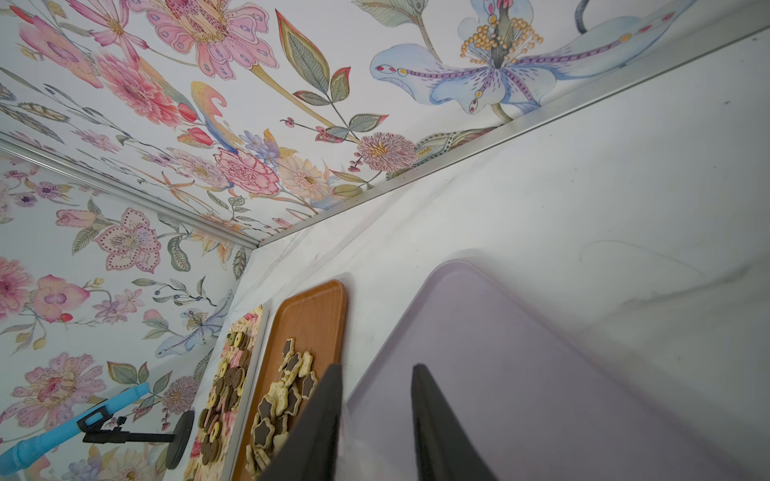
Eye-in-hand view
By how much, and which way, is the lilac tray at 552,421 off to the side of the gripper?
1. right 10 cm
2. left 10 cm
1
To have my jaws aim straight at the lilac tray at 552,421, which way in my camera view: up or down?
1. up
2. down
2
How far does the arm still need to advance before the fingertips are even with the lilac tray at 552,421?
1. 7 cm
2. 3 cm
2
